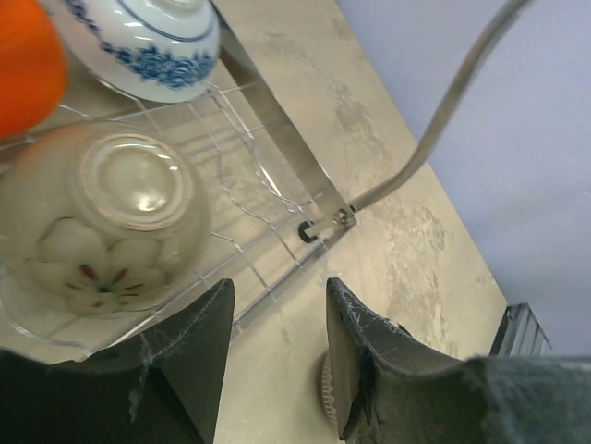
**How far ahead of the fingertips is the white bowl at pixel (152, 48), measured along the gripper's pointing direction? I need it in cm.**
The white bowl at pixel (152, 48): 16.2 centimetres.

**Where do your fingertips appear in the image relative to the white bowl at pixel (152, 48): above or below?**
In the image, the fingertips are below the white bowl at pixel (152, 48).

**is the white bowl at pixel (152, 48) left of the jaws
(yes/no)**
yes

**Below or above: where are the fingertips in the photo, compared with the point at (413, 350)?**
The fingertips appear above the point at (413, 350) in the photo.

